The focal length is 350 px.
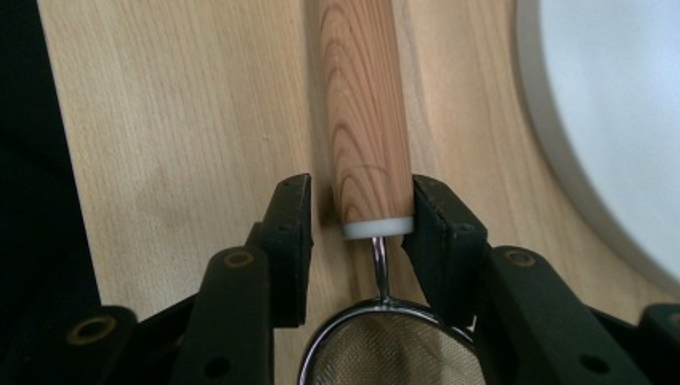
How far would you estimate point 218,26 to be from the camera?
113 millimetres

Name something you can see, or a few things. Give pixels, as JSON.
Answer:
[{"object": "mesh bowl", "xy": [385, 355]}]

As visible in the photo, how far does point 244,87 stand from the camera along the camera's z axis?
11.3 centimetres

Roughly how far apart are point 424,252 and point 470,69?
6.7cm

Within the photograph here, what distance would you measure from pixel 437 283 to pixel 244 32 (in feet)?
0.315

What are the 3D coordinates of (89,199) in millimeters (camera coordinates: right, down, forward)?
(-81, 2, 112)

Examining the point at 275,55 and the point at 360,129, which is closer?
the point at 360,129

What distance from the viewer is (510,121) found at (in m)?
0.114

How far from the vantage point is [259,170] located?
113mm

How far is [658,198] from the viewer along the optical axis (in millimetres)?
104

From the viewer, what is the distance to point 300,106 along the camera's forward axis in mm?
113

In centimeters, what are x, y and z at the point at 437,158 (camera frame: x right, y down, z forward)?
(3.2, -1.1, 11.4)

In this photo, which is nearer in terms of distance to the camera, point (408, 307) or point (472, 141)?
point (408, 307)

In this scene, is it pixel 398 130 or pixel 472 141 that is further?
pixel 472 141

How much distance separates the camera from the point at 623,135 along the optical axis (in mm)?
104

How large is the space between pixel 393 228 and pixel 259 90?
0.210 ft

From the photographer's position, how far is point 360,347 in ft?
0.324

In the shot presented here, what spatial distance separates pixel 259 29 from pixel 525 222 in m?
0.107
